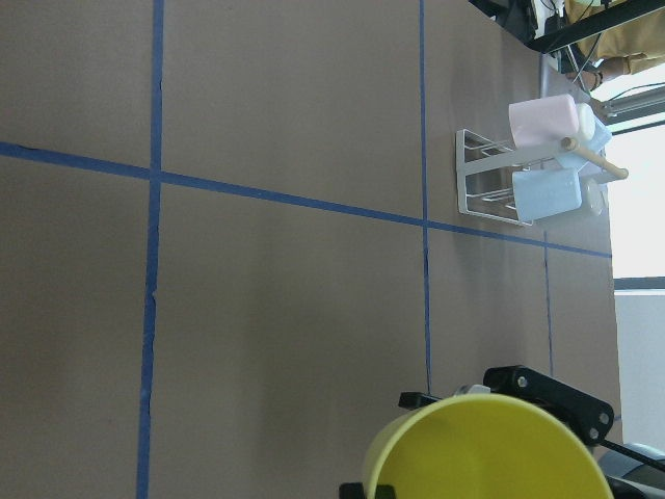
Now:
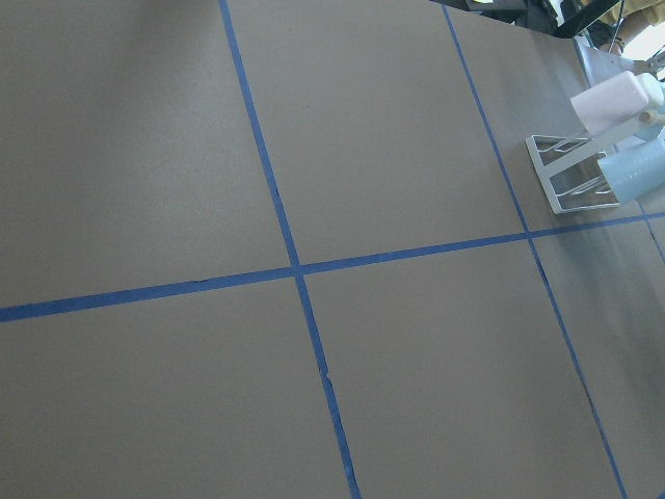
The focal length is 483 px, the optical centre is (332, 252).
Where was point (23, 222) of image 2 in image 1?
out of view
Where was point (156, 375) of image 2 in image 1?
out of view
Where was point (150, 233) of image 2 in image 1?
out of view
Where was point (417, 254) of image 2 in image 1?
[300, 203]
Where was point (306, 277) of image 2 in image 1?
[163, 185]
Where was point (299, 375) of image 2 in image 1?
[119, 284]
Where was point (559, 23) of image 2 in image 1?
[537, 36]
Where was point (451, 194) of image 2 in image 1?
[359, 157]
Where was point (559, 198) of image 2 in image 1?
[468, 198]
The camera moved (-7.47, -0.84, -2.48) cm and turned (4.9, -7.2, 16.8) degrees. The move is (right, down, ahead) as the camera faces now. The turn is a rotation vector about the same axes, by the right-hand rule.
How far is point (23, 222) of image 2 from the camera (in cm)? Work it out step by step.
Match in image 1: out of view, so can't triangulate
Estimated depth ≈ 35.4 cm
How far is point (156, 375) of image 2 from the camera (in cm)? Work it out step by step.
Match in image 1: out of view, so can't triangulate
Estimated depth ≈ 36.8 cm
